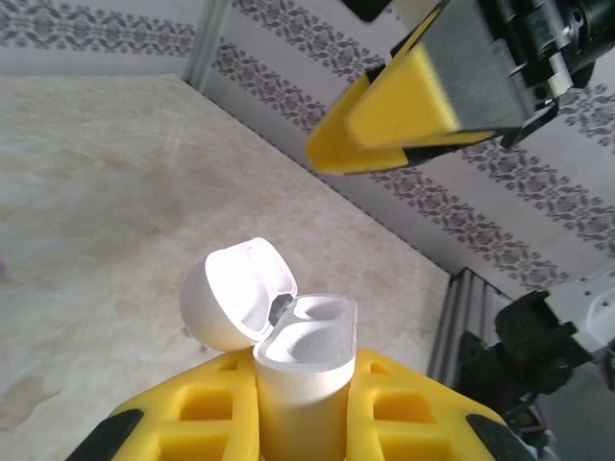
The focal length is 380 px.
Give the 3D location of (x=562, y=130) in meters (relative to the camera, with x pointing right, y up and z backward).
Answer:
(0.426, 0.169, -0.608)

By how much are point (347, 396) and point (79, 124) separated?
0.59 m

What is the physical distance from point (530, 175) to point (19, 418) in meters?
0.75

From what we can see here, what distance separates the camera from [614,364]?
0.64m

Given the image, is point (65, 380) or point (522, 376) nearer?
point (65, 380)

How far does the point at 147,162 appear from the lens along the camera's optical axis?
20.98 inches

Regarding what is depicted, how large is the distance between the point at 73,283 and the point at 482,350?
529mm

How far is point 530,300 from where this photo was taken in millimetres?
423

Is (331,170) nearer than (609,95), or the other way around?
(331,170)

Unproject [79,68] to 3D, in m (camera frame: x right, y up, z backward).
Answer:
(-0.375, 0.279, -0.632)

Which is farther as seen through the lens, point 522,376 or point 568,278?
point 568,278

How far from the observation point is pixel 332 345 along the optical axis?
0.08m

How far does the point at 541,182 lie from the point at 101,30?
0.79 meters

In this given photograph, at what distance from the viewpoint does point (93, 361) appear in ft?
0.99

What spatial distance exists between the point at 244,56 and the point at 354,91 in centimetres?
69.7

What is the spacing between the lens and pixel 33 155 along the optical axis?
44.2cm

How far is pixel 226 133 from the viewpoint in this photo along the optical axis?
2.350 ft

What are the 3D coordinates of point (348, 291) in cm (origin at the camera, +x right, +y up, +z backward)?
(6.5, -8.0, -52.5)

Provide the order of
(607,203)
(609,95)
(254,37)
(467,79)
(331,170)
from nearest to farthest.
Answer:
(467,79) < (331,170) < (609,95) < (607,203) < (254,37)

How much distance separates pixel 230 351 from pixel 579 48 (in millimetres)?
239

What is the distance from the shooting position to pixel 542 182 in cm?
64.7

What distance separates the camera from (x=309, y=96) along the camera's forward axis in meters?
0.78

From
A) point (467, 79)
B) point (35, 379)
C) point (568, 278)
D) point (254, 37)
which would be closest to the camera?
point (467, 79)
